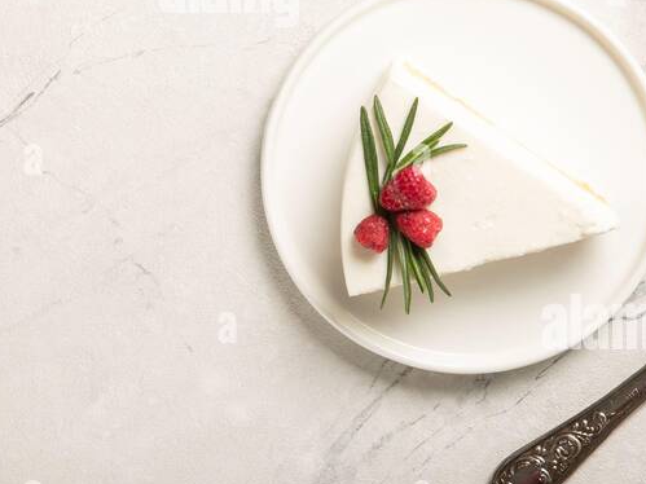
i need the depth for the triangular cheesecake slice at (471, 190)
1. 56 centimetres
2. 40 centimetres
1
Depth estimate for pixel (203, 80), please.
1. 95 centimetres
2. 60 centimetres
2
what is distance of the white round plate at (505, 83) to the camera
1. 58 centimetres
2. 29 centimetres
1
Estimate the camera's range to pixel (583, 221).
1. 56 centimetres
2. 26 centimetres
1
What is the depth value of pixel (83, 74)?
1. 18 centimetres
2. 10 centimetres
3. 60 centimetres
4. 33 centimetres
3
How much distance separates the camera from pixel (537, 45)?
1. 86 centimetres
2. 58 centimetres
2
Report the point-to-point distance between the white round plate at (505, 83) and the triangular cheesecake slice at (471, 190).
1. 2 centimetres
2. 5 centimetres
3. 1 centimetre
2
